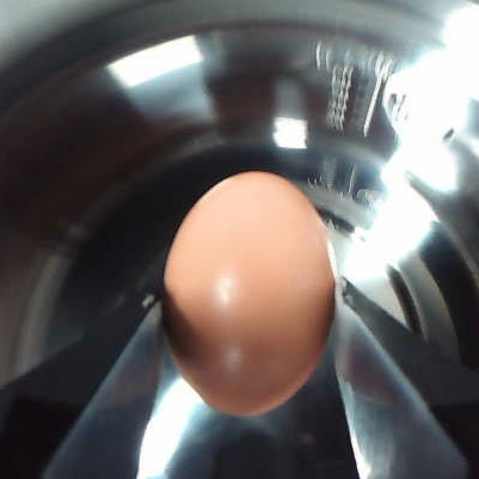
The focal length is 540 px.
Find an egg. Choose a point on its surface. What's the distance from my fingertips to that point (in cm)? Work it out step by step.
Where the fingertips would meet: at (249, 294), depth ≈ 13.4 cm
Egg: at (249, 281), depth ≈ 11.0 cm
Ahead = object depth - fingertip depth = 11.0 - 13.4 = -2.4 cm
Right of the fingertips ≈ 0.0 cm
Down from the fingertips ≈ -0.7 cm
Distance = sqrt(ahead^2 + right^2 + down^2) = sqrt((-2.4)^2 + 0.0^2 + (-0.7)^2) = 2.5 cm
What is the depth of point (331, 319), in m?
0.12
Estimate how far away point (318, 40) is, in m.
0.18
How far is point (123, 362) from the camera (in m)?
0.10
